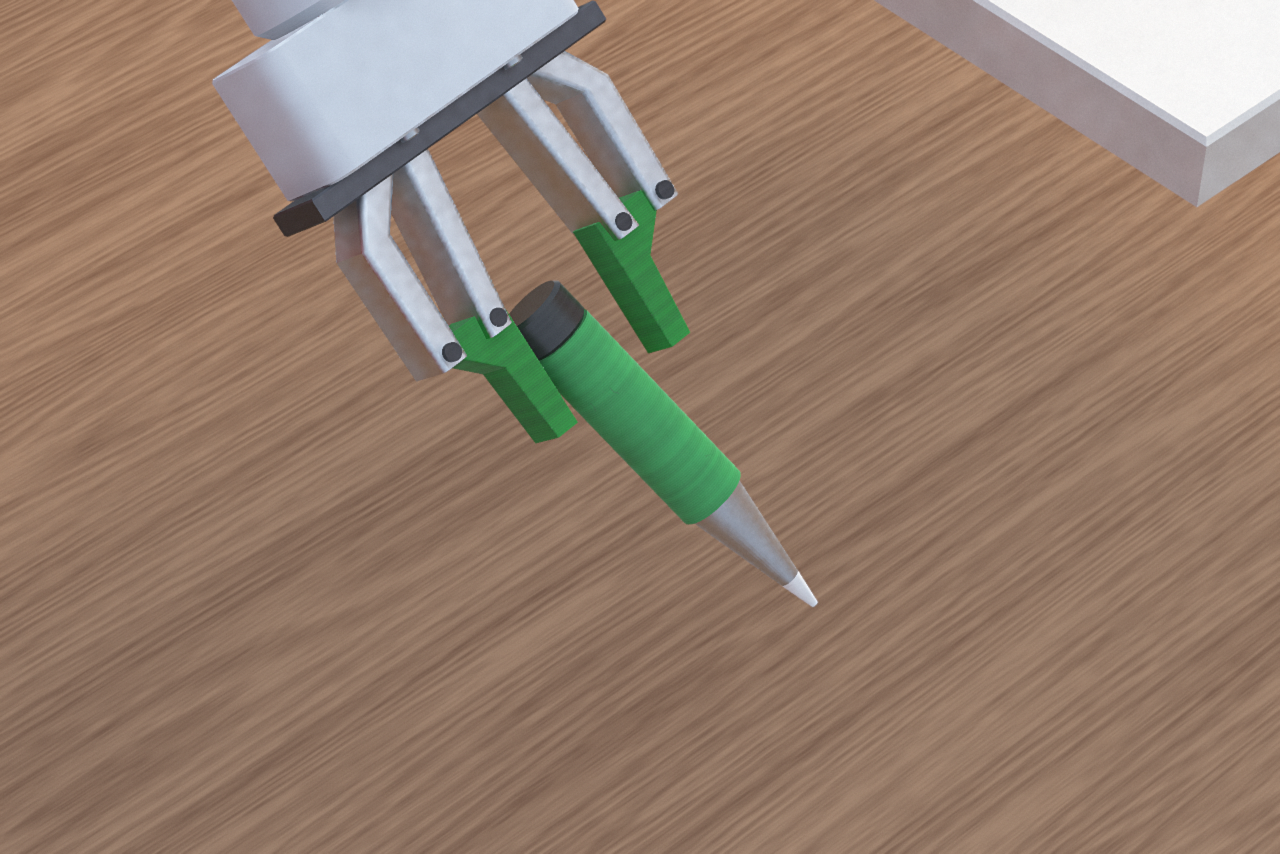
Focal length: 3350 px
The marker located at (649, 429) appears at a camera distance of 0.79 metres.
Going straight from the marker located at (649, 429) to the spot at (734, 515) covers 0.03 metres.
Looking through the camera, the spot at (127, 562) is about 2.02 metres away.
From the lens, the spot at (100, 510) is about 2.05 metres away.
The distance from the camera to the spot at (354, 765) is 1.91 metres.
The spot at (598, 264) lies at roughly 0.80 metres from the camera.
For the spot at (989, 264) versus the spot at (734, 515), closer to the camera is the spot at (734, 515).
